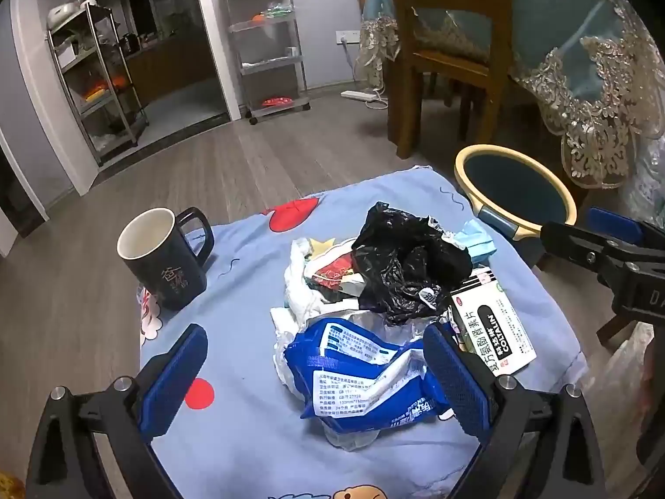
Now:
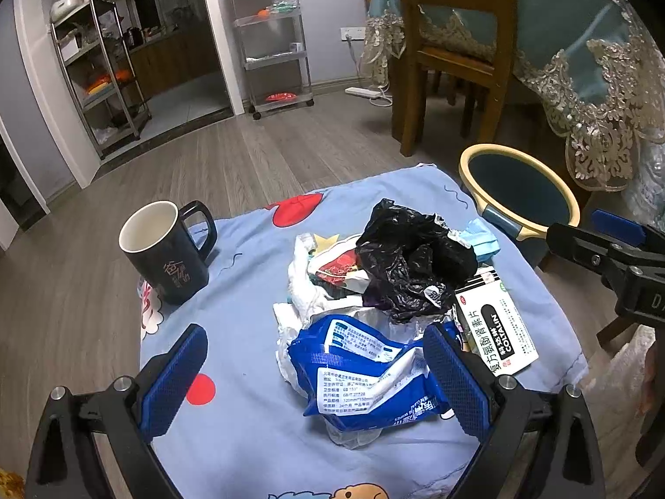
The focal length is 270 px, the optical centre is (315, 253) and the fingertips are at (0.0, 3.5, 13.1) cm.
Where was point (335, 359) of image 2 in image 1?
[331, 362]
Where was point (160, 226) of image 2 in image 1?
[157, 232]
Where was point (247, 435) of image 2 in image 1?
[245, 438]
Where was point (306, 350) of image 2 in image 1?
[302, 353]
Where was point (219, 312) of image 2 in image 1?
[217, 316]
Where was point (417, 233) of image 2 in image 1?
[412, 236]
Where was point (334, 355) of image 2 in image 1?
[329, 357]
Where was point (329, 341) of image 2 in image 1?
[324, 344]
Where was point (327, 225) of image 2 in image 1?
[323, 229]
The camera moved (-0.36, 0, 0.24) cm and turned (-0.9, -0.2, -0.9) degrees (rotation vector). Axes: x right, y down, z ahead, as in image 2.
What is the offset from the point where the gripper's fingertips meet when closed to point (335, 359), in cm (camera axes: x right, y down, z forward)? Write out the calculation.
Same point in image 1: (331, 362)
Lens distortion: small
With the camera's turn undone = (331, 362) rotated by (0.9, 0.2, 0.9) degrees = (330, 357)
Shift in x = 330 - 335 = -5 px, too small to triangulate
Estimated depth ~ 17.6 cm
Right of the camera ~ 1.4 cm
Down from the camera ~ 7.3 cm
From the fingertips = (right, down, depth) - fingertips = (1.4, 7.3, 17.6) - (0.0, 3.5, 13.1) = (1.4, 3.8, 4.5) cm
If I closed now, would that point be between the fingertips? no
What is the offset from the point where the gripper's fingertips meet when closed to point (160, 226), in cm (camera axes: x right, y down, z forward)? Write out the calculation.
Same point in image 1: (157, 232)
Lens distortion: too large to triangulate
Estimated depth ~ 28.3 cm
Right of the camera ~ -18.5 cm
Down from the camera ~ -3.3 cm
From the fingertips = (right, down, depth) - fingertips = (-18.5, -3.3, 28.3) - (0.0, 3.5, 13.1) = (-18.5, -6.8, 15.2) cm
If I closed now, would that point be between the fingertips? no
